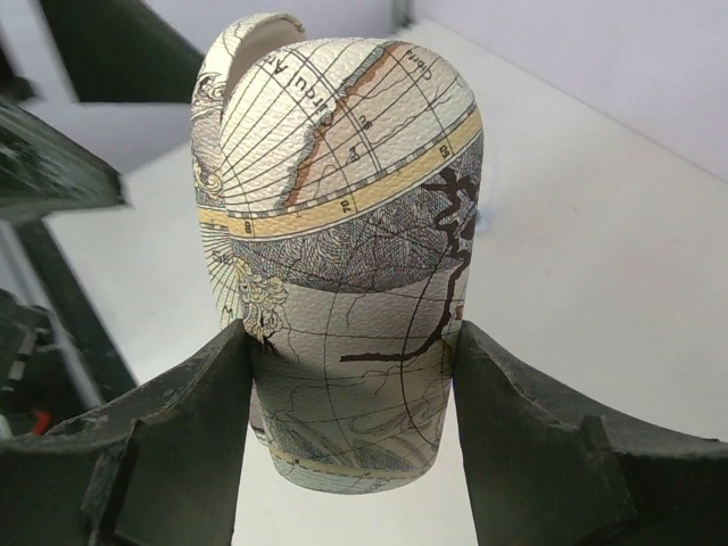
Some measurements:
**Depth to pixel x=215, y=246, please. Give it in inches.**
4.9

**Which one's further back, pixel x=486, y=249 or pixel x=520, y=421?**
pixel x=486, y=249

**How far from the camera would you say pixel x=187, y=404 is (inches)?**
3.4

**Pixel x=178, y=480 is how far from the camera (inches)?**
3.1

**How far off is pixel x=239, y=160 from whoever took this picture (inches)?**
4.0

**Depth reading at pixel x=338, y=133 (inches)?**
3.9

